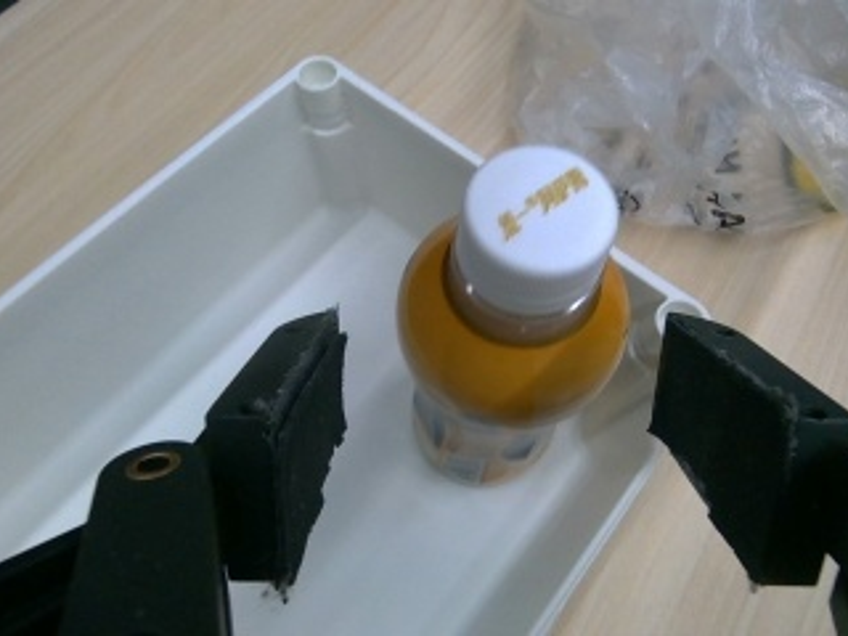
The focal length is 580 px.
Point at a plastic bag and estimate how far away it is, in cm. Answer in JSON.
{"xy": [812, 96], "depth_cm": 21.8}
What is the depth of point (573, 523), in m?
0.226
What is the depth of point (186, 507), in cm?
6.0
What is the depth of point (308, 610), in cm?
23.0
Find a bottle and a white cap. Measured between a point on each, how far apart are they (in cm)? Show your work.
Bottle: pixel (515, 306), depth ≈ 11.5 cm
White cap: pixel (539, 226), depth ≈ 10.8 cm
Offset in the image plane ≈ 1.5 cm
Depth offset = 11.5 - 10.8 = 0.7 cm
Total distance = √(offset in the image plane² + depth offset²) = √(1.5² + 0.7²) = 1.7 cm
